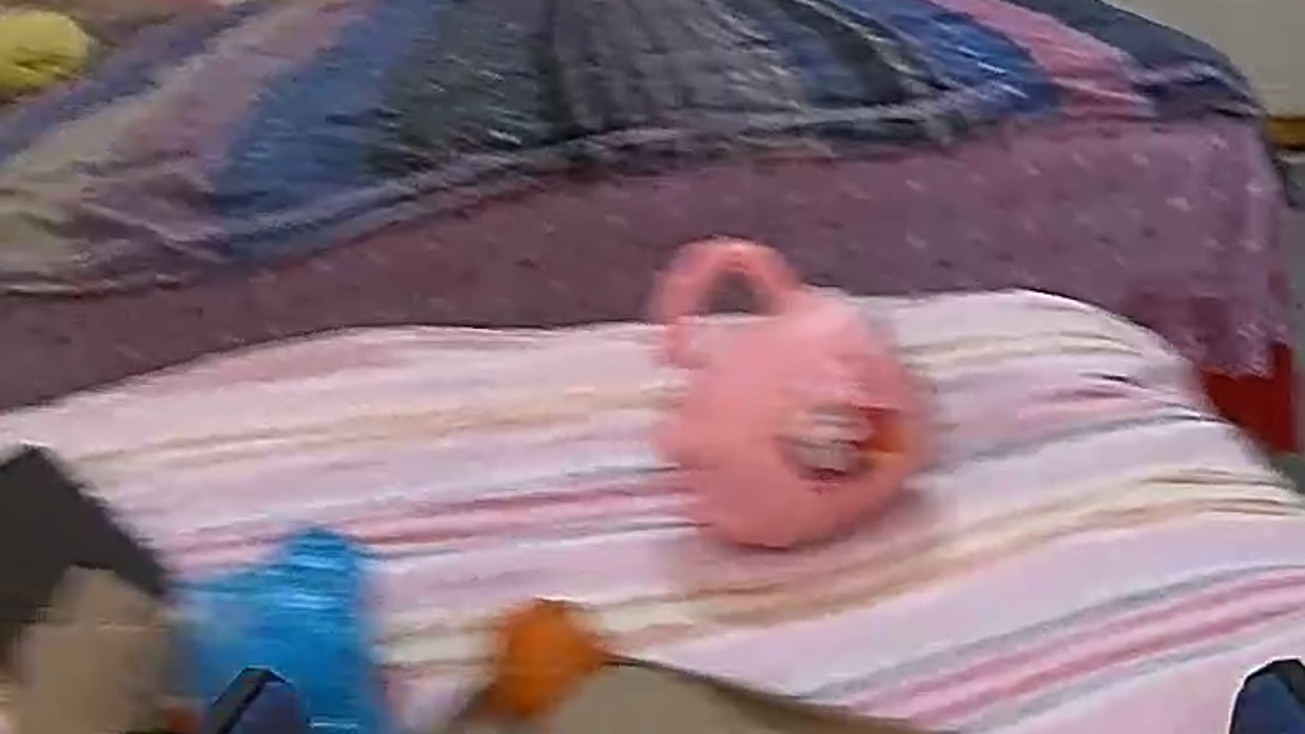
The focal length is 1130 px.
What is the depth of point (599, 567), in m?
0.373
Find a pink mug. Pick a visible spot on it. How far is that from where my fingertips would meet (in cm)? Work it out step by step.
Where the fingertips would meet: pixel (762, 658), depth: about 13.1 cm
Pink mug: pixel (799, 418), depth: about 35.1 cm
Forward = object depth - fingertip depth = 35.1 - 13.1 = 22.0 cm
Right of the fingertips: about 1.1 cm
Down from the fingertips: about -1.8 cm
Straight-line distance = sqrt(forward^2 + right^2 + down^2) = sqrt(22.0^2 + 1.1^2 + (-1.8)^2) = 22.1 cm
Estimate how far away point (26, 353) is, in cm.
86.3
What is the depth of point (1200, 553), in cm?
34.3
